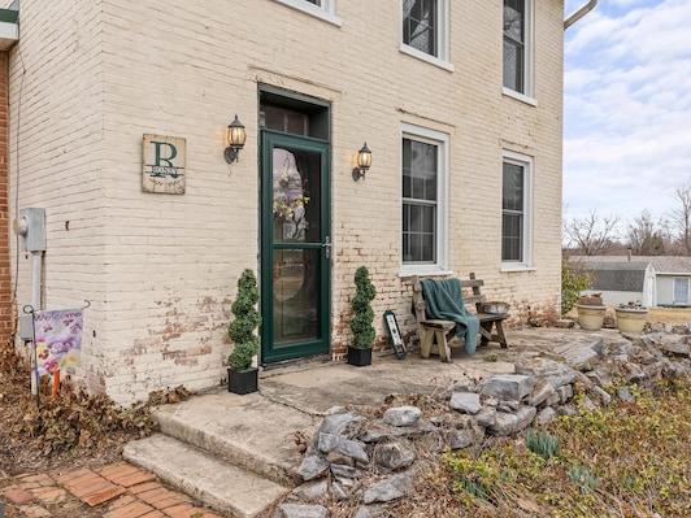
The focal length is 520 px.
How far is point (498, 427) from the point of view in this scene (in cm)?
369

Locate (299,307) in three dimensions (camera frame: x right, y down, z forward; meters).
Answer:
(-0.48, 0.50, 5.39)

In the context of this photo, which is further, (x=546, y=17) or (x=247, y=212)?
(x=546, y=17)

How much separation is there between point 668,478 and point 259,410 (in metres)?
2.71

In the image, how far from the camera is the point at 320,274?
5.52 m

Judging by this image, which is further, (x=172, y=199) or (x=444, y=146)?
(x=444, y=146)

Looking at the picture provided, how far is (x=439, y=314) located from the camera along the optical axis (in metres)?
6.03

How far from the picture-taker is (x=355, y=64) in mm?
5776

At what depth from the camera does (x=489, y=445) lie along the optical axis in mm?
3615

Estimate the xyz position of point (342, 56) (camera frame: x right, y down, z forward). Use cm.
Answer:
(-4, -221, 563)

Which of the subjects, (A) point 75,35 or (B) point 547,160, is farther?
(B) point 547,160

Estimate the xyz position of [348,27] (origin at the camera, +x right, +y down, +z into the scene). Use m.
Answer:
(0.03, -2.56, 5.71)

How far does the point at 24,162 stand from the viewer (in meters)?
5.04

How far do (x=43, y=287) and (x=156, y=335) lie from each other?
1.48m

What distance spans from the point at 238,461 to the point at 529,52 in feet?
27.0

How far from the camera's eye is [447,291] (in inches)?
245

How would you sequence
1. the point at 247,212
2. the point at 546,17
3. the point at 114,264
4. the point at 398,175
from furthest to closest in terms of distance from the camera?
the point at 546,17, the point at 398,175, the point at 247,212, the point at 114,264

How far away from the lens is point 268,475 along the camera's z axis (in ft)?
10.1

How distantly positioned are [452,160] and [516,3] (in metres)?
3.55

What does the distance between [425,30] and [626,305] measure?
5.40 metres

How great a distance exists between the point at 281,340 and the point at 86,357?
1802 mm

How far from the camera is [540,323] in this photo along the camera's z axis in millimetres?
8821

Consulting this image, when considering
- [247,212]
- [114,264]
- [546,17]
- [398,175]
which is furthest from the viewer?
[546,17]
